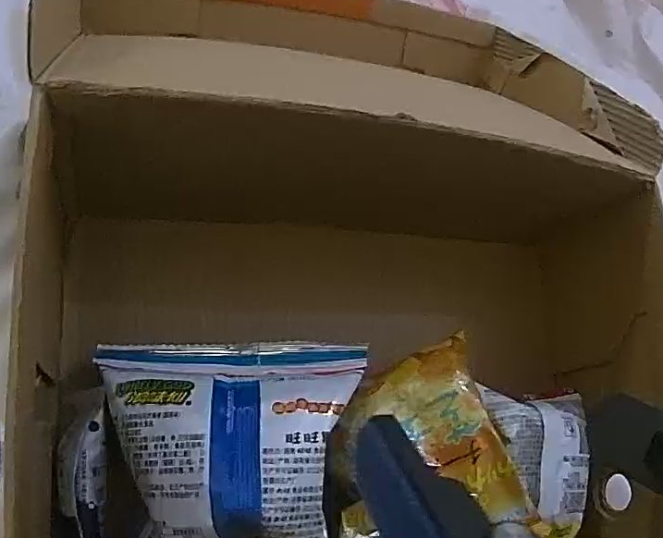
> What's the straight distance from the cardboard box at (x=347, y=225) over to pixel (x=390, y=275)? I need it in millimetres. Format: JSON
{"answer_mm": 35}
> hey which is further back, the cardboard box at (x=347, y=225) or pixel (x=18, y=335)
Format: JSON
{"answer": "cardboard box at (x=347, y=225)"}
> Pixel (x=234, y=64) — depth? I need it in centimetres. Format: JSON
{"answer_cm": 22.0}
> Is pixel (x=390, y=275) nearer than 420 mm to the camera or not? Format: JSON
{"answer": true}
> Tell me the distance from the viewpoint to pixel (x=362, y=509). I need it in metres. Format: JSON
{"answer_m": 0.212}
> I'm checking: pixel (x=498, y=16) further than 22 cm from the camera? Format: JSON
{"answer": true}
